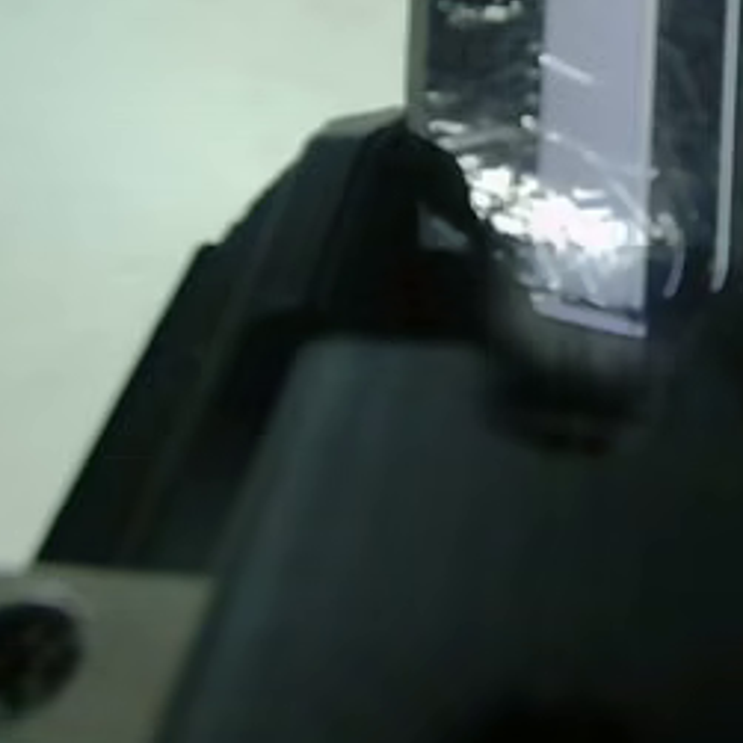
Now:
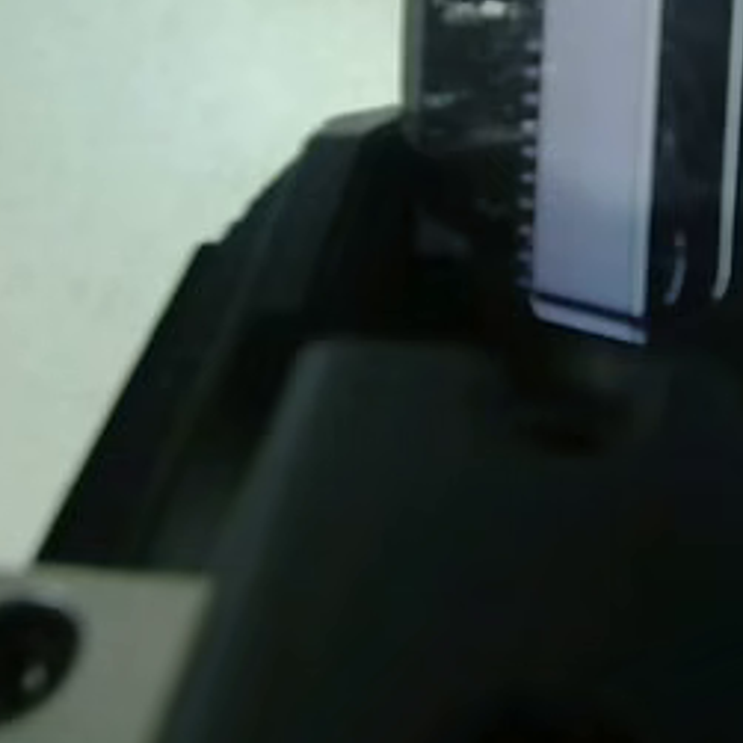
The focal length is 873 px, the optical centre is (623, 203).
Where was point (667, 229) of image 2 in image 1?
moved
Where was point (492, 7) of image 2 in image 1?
moved
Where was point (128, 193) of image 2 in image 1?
out of view
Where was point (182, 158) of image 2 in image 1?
out of view
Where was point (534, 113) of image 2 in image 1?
moved
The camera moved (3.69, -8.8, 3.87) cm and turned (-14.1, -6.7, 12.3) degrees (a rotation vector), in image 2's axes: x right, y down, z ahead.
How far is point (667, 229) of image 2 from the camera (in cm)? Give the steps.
In image 1: it moved, so can't triangulate
Estimated depth ≈ 8.7 cm
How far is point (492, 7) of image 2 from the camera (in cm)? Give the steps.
In image 1: it moved, so can't triangulate
Estimated depth ≈ 9.3 cm
